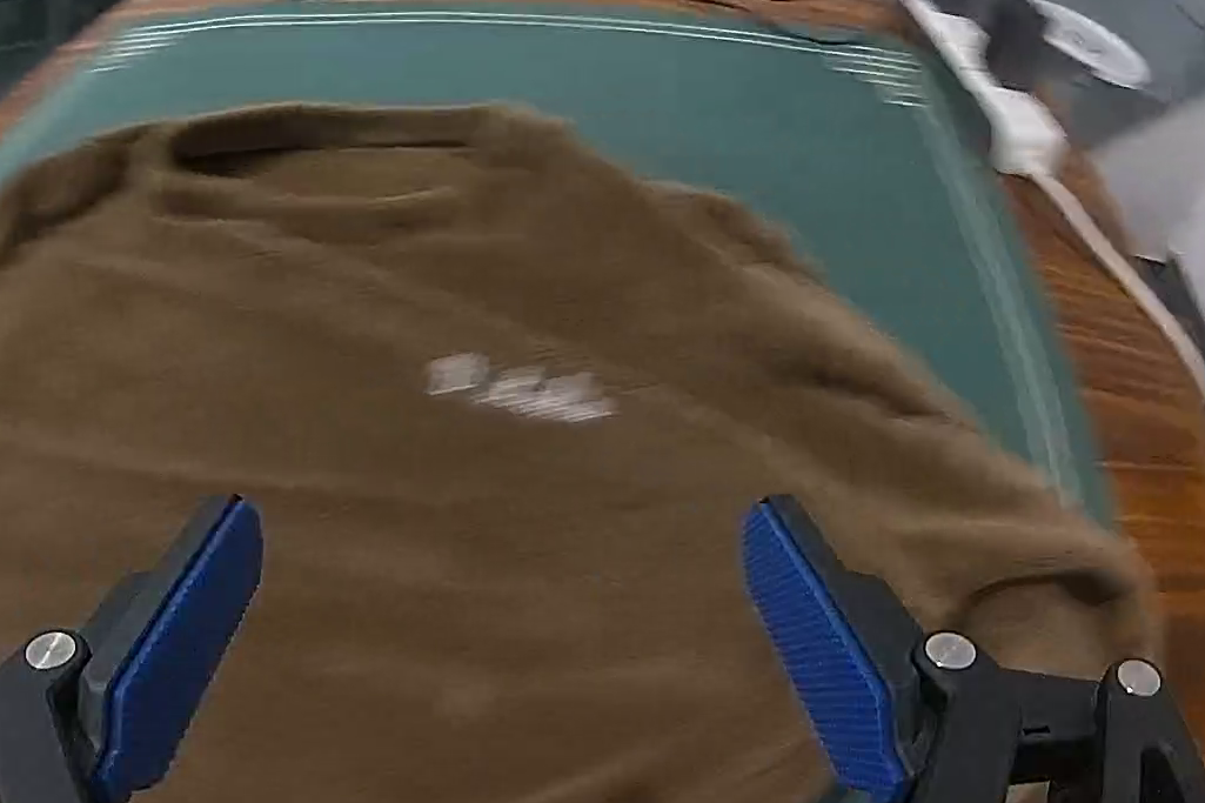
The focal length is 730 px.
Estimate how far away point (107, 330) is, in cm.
32.8
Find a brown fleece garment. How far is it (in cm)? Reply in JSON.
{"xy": [499, 749], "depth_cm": 19.1}
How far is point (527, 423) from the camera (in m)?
0.281
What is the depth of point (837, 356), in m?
0.270
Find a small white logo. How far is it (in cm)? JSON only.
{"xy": [570, 399], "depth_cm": 28.7}
